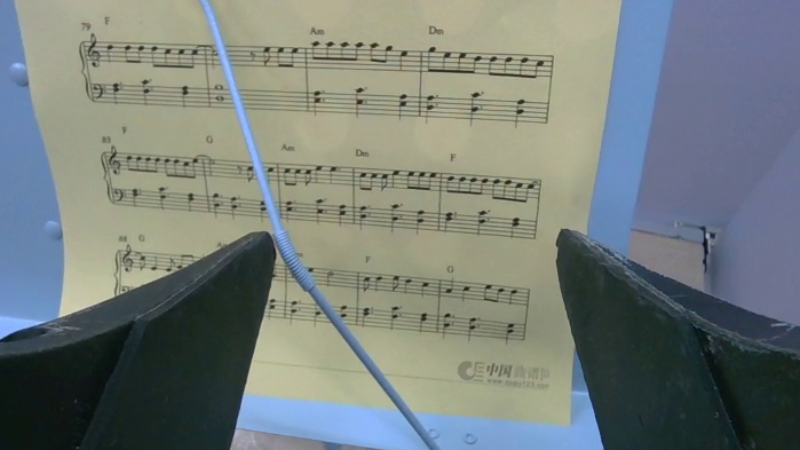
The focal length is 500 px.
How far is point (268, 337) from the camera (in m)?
0.19
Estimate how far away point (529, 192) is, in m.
0.17
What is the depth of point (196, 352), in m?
0.10
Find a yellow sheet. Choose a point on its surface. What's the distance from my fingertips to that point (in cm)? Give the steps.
Where the fingertips would meet: pixel (410, 269), depth ≈ 14.8 cm
Yellow sheet: pixel (403, 141), depth ≈ 17.3 cm
Ahead = object depth - fingertip depth = 17.3 - 14.8 = 2.5 cm
Right of the fingertips ≈ -0.3 cm
Down from the fingertips ≈ -4.0 cm
Total distance = √(ahead² + right² + down²) = √(2.5² + (-0.3)² + (-4.0)²) = 4.7 cm
